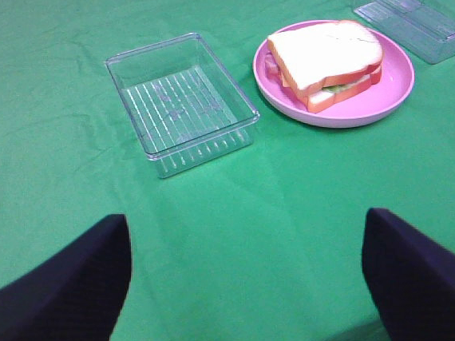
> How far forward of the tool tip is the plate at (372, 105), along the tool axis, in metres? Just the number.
0.389
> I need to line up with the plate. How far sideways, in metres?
right 0.172
